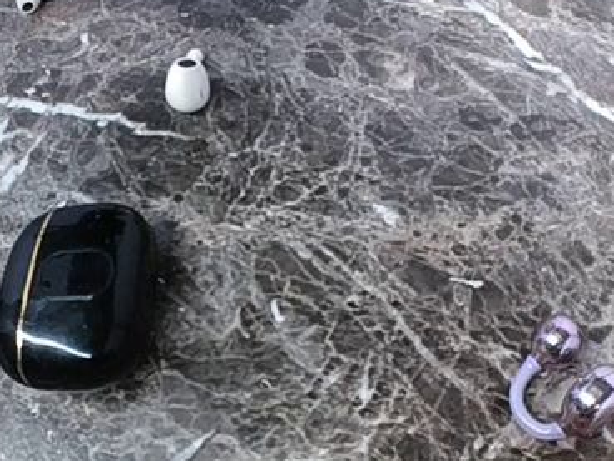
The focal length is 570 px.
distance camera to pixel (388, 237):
0.15 meters
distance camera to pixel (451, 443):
0.12 meters
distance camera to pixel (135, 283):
0.14 meters
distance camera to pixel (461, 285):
0.14 meters
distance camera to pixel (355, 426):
0.13 meters
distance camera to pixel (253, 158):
0.17 meters
